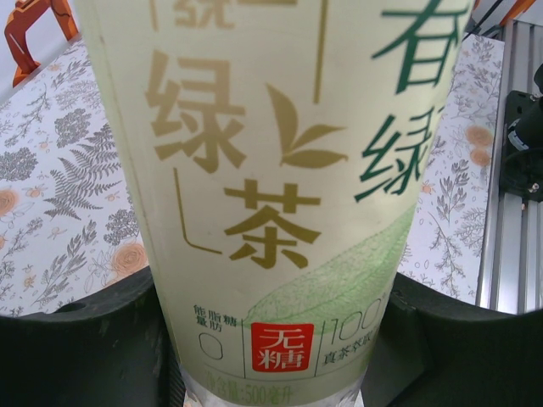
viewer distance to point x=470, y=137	19.0 inches.
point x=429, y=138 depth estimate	2.2 inches.
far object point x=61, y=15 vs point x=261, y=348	Point x=61, y=15.
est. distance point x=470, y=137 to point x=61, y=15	28.1 inches.
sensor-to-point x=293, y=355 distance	2.8 inches.
